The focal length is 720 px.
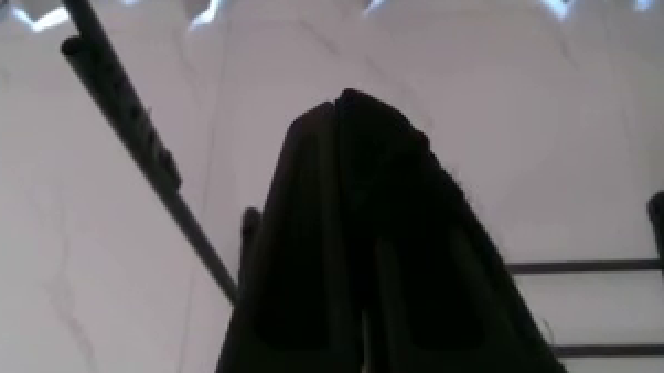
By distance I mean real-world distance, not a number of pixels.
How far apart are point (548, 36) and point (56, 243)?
1064mm

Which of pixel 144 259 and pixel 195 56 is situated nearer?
pixel 144 259

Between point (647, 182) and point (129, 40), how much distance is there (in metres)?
1.094

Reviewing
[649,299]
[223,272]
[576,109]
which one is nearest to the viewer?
[223,272]

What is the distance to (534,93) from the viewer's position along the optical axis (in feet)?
4.687

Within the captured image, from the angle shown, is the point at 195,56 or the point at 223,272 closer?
the point at 223,272

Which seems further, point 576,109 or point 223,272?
point 576,109

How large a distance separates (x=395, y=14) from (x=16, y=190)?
872 millimetres

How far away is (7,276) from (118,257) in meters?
0.215

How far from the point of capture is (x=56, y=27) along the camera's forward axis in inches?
61.82

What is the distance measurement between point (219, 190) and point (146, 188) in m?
0.145

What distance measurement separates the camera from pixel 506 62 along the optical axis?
4.808 feet

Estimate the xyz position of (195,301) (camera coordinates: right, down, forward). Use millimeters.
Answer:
(-244, 203, 1280)

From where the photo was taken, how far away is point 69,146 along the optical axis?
1451 mm

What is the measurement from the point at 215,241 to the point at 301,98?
1.134ft

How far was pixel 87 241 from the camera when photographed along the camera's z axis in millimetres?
1350

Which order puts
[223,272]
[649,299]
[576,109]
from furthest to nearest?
[576,109]
[649,299]
[223,272]

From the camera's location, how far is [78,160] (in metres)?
1.432

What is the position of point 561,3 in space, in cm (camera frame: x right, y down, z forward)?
(47.7, -38.4, 151.1)

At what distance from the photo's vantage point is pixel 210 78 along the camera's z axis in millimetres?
1512

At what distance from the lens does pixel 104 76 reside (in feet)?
2.122

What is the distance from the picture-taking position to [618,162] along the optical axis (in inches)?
53.14

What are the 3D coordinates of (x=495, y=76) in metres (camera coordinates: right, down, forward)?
(0.326, -0.224, 1.455)
